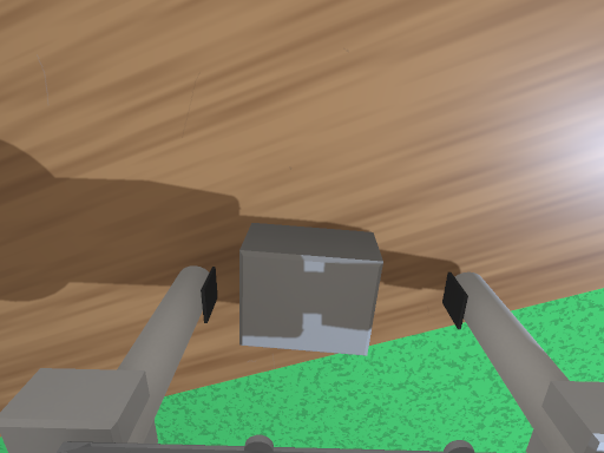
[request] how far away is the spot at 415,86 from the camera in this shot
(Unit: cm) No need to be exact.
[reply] 12
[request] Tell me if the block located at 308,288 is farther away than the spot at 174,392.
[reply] nope
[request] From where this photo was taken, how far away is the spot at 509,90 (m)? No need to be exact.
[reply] 0.12
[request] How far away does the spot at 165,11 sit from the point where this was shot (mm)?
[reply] 113
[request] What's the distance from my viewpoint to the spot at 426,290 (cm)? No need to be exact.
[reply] 15
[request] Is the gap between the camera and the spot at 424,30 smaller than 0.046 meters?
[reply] nope
